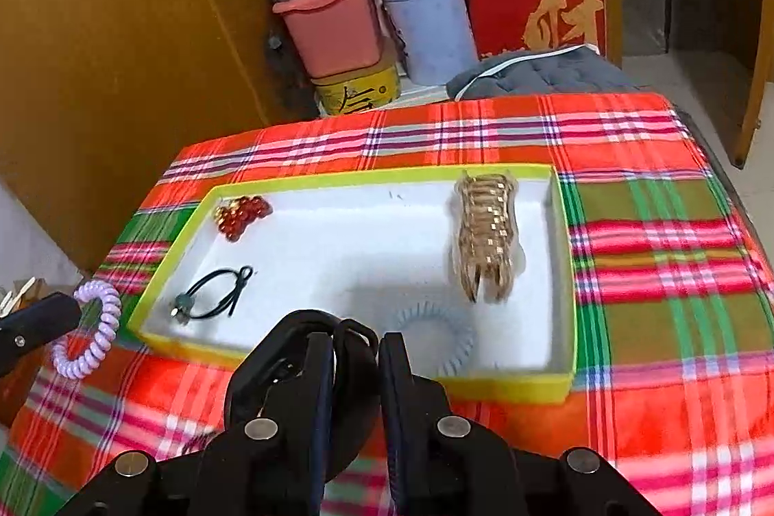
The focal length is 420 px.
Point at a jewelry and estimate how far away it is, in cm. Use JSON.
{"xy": [489, 231], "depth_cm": 21.6}
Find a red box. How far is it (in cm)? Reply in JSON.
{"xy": [539, 8], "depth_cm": 89.2}
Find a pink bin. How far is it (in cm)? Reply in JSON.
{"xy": [333, 24], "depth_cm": 84.4}
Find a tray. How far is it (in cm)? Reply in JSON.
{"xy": [352, 243], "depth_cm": 30.4}
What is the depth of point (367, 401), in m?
0.12
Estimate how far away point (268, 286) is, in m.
0.30
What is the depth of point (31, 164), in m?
0.83
